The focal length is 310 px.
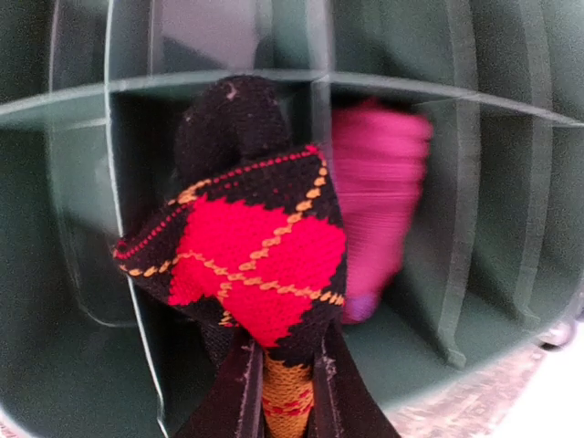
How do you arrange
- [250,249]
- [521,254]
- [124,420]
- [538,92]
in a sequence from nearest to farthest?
1. [250,249]
2. [124,420]
3. [538,92]
4. [521,254]

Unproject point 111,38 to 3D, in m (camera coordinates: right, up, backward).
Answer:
(-0.048, 0.051, -0.068)

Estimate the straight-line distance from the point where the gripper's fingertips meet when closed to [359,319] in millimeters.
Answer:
78

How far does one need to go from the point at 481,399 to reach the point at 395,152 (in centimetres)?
33.4

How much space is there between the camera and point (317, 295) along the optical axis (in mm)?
63

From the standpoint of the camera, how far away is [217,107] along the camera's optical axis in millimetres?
61

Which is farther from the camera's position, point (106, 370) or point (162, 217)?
point (106, 370)

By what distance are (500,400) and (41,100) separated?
0.489 m

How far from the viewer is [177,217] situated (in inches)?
2.41

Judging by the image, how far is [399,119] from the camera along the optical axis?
11.0 centimetres

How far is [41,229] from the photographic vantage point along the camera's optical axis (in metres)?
0.118

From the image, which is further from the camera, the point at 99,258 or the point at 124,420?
the point at 99,258

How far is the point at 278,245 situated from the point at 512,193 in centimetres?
14.2

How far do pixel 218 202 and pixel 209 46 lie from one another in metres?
0.113

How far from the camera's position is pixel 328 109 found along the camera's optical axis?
8.9cm

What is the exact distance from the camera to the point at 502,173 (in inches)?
5.34

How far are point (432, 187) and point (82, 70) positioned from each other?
17.3 centimetres

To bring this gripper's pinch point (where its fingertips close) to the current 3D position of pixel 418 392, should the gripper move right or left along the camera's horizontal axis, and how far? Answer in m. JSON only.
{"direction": "right", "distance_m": 0.054}

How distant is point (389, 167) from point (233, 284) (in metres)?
0.081

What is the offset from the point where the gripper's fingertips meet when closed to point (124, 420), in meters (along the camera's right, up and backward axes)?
(-0.061, -0.046, -0.011)

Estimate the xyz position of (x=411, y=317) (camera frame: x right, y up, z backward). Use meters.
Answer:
(0.067, -0.051, -0.149)

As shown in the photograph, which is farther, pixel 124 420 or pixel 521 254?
pixel 521 254

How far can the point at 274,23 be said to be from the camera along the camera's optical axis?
13.5 centimetres

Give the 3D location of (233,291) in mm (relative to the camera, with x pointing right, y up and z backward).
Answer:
(-10, -14, -61)

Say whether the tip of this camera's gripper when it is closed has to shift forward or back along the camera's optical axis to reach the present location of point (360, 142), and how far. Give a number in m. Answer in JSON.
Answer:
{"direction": "forward", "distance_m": 0.031}

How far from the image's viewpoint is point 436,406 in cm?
24.3

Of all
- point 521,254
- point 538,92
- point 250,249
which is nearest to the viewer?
point 250,249
